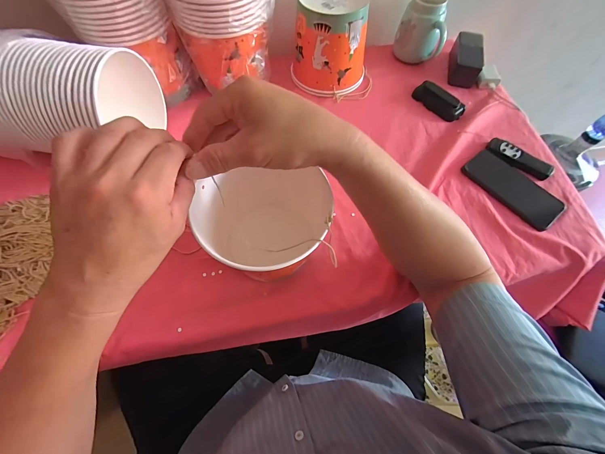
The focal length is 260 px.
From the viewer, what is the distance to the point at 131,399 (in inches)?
21.10

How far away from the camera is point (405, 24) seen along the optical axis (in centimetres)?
56.0

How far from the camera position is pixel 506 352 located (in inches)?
9.09

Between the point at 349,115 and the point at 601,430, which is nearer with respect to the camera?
the point at 601,430

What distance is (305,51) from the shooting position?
50.8 cm

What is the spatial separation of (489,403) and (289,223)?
321 mm

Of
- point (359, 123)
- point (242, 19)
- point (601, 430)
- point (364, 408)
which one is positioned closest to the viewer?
point (601, 430)

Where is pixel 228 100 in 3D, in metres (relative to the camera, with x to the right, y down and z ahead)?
(-0.061, -0.105, 0.215)

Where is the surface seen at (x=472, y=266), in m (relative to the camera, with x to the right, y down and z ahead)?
(0.195, 0.045, 0.297)

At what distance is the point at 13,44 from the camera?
13.38 inches

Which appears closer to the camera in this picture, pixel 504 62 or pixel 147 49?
pixel 147 49

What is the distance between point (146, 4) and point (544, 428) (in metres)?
0.65

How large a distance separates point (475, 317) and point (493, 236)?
228mm

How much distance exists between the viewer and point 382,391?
0.35 meters

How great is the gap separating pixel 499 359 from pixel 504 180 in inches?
14.29

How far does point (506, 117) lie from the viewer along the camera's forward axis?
544mm

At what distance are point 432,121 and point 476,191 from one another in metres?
0.18

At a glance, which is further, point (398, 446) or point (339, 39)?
point (339, 39)

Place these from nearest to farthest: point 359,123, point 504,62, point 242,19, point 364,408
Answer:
point 364,408 → point 242,19 → point 359,123 → point 504,62

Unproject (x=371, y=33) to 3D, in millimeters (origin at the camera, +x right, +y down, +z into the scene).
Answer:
(183, -517, 691)

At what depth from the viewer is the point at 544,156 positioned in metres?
0.50

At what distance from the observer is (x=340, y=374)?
0.55 m
